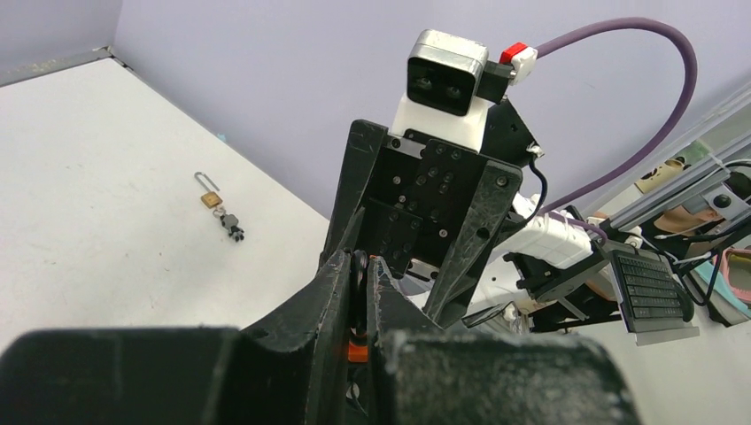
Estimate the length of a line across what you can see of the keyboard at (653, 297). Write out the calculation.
Actual size ≈ 14.1 cm
Edges: (646, 258), (660, 330)
Size in the image = √((660 - 646)² + (330 - 258)²) = 73 px
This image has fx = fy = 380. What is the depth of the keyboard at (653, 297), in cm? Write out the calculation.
Depth = focal length × actual size / size in the image = 380 × 14.1 / 73 = 73.4 cm
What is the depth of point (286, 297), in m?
0.696
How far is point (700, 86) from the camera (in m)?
0.661
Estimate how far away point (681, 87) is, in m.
0.665
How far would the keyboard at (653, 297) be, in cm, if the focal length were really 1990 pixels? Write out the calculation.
Depth = focal length × actual size / size in the image = 1990 × 14.1 / 73 = 384.4 cm
